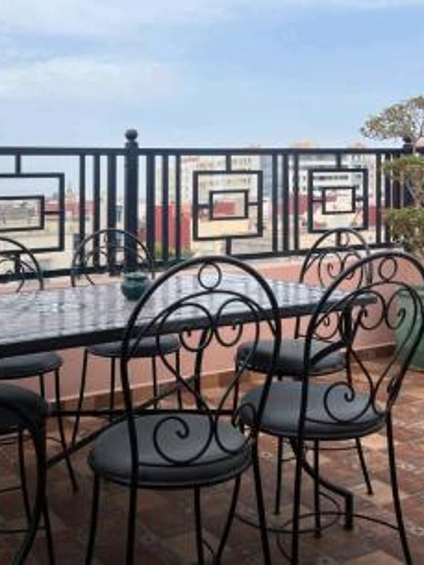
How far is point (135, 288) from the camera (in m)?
2.664
